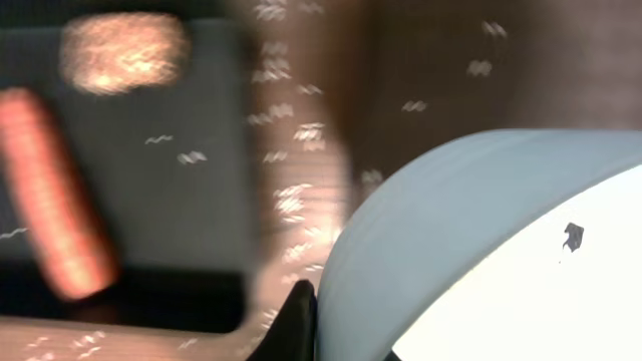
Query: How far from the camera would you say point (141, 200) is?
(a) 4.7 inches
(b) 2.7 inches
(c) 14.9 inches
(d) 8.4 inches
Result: d
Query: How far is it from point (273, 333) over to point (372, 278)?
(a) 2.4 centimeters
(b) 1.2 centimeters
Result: a
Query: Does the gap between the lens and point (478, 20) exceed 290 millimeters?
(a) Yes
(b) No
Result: b
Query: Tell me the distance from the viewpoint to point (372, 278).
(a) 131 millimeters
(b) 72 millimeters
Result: b
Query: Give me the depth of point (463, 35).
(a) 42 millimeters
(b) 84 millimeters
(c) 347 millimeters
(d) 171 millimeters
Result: d
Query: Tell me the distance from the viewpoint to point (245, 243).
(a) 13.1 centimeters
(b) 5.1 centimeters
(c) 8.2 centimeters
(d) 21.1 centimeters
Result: d
